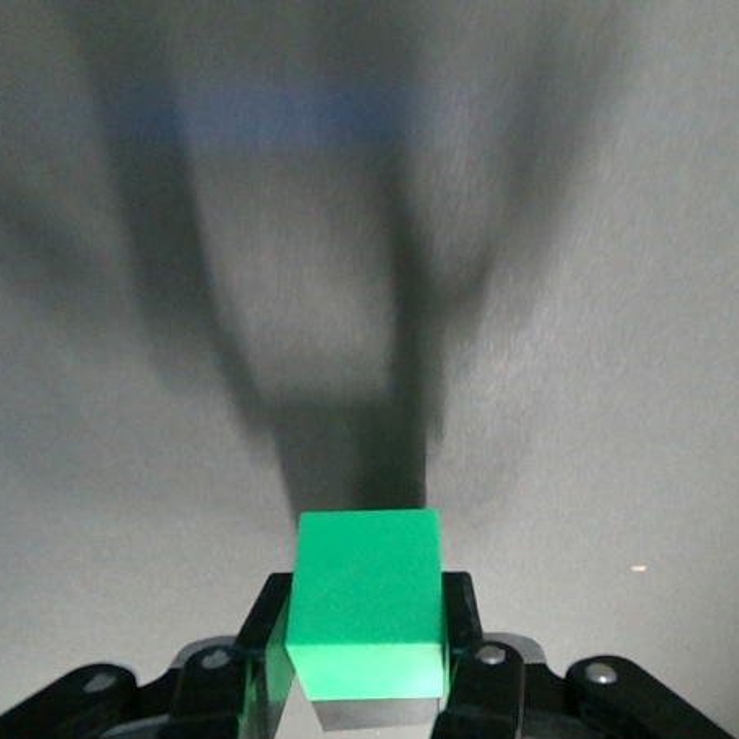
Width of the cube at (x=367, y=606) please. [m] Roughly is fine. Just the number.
0.03

